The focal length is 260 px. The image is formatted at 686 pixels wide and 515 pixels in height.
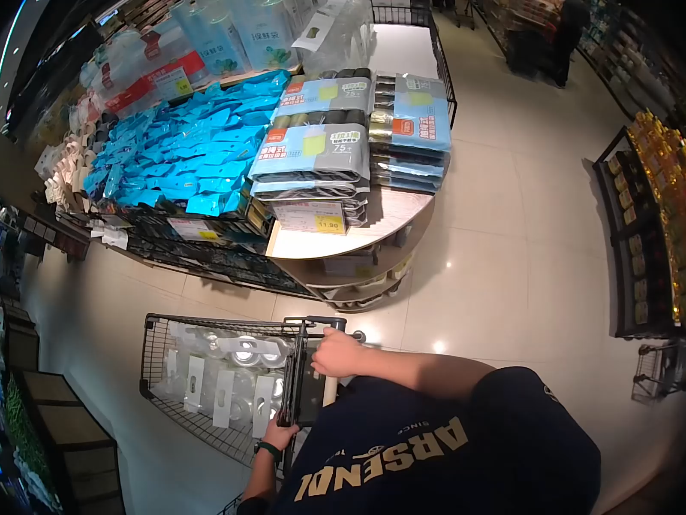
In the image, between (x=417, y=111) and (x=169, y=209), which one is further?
(x=169, y=209)

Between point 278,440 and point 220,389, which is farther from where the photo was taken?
point 220,389

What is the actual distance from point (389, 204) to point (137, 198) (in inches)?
24.21

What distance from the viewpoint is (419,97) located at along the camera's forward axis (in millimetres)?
440

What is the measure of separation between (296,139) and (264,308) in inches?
49.85

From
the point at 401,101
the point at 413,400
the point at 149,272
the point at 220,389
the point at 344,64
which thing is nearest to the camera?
the point at 413,400

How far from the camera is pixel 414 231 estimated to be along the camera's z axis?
2.743 ft

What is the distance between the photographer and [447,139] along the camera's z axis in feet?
1.390

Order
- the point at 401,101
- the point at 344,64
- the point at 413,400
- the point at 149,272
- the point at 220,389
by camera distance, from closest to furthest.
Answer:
the point at 413,400 → the point at 401,101 → the point at 344,64 → the point at 220,389 → the point at 149,272

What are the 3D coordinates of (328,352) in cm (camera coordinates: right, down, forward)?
(-2.7, 18.6, 49.3)

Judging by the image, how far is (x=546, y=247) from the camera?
1369 millimetres

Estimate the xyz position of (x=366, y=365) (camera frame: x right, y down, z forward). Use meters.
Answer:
(0.045, 0.200, 0.460)

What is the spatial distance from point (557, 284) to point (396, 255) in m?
1.320

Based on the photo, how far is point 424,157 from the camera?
0.478 m

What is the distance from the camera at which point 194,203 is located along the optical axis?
17.84 inches

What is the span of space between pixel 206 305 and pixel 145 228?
0.885m

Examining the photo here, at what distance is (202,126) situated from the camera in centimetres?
53.9

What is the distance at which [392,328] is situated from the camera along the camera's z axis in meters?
1.439

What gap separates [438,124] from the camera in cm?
42.6

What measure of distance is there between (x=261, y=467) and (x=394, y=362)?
37.7cm

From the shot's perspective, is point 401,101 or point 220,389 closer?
point 401,101

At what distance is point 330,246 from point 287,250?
94 millimetres

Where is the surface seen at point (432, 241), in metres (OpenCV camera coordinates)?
(0.541, -0.096, 1.529)
